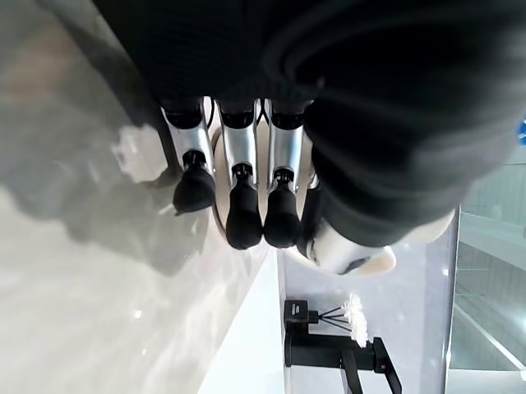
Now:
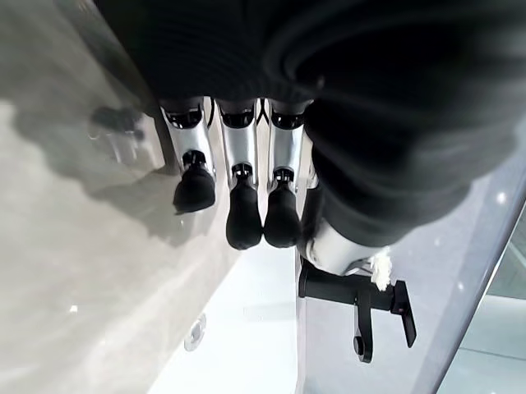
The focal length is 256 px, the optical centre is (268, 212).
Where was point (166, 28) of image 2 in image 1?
on the gripper
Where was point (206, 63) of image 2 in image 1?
on the gripper
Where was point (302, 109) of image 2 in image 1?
on the gripper
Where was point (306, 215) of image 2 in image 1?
on the gripper
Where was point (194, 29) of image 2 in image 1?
on the gripper
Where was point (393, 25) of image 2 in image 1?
on the gripper
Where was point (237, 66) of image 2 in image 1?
on the gripper
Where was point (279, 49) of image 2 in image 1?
on the gripper
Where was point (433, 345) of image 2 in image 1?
out of view
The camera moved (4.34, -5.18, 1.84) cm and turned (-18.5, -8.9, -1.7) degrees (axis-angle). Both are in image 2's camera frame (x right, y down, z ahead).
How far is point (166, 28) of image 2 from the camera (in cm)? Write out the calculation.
Match in image 1: it moves with the camera, so can't triangulate
Estimated depth: about 6.2 cm
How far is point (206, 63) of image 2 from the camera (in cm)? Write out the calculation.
Match in image 1: it moves with the camera, so can't triangulate
Estimated depth: about 6.9 cm
